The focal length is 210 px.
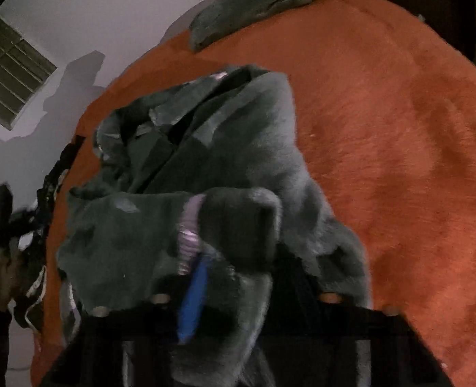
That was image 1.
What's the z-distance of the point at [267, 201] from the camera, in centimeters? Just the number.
11.2
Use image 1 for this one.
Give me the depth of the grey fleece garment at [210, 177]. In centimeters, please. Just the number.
16.7
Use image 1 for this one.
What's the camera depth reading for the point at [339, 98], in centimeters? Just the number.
18.2
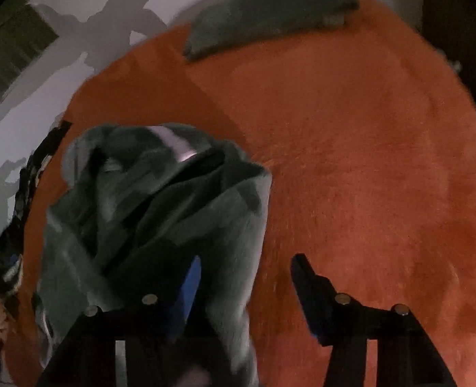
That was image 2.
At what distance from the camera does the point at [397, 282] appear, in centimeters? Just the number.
11.8
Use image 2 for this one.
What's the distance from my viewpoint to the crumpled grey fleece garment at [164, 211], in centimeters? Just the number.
18.6
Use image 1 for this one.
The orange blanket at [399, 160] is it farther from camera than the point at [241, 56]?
no
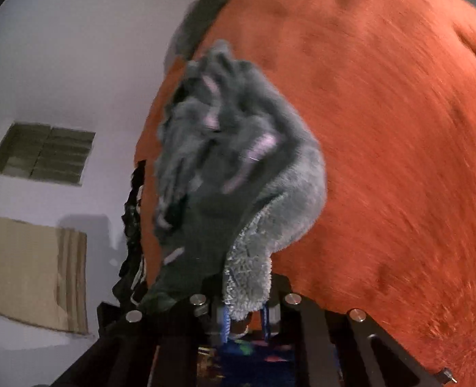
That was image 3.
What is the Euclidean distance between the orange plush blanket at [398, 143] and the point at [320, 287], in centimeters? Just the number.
12.7
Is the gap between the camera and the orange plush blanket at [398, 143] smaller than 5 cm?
no
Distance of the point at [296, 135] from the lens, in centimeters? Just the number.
19.3
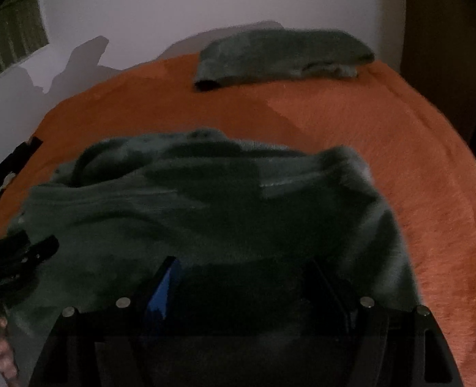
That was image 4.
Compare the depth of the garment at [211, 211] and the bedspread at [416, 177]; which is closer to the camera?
garment
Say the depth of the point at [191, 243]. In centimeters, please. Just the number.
13.5
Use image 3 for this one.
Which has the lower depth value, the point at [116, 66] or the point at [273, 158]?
point at [273, 158]
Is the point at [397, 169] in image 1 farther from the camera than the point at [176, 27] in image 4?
no
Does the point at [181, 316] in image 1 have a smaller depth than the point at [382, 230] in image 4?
yes
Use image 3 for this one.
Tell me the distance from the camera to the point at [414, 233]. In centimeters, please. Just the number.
10.4
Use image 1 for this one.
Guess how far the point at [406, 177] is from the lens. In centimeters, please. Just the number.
12.4
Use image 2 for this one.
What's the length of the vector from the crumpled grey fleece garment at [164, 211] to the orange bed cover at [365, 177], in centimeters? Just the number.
18.5
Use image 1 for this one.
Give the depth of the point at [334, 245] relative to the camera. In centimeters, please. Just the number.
11.4
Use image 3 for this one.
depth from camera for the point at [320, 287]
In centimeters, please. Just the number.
14.4
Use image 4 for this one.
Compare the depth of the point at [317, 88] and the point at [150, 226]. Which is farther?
point at [317, 88]
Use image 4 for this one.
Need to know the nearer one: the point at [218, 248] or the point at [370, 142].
point at [218, 248]
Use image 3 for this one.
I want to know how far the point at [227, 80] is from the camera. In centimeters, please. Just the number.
29.1
